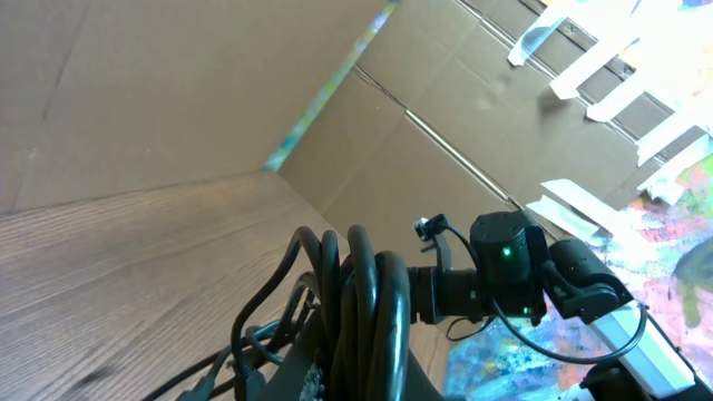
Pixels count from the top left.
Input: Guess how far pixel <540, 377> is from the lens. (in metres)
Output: approx. 1.079 m
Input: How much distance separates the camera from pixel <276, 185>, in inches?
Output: approx. 45.7 in
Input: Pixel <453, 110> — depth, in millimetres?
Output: approx. 1017 mm
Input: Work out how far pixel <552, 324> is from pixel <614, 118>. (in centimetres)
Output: approx. 58.7 cm
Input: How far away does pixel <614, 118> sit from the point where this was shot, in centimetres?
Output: approx. 89.8 cm
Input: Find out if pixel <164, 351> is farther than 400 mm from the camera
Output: yes
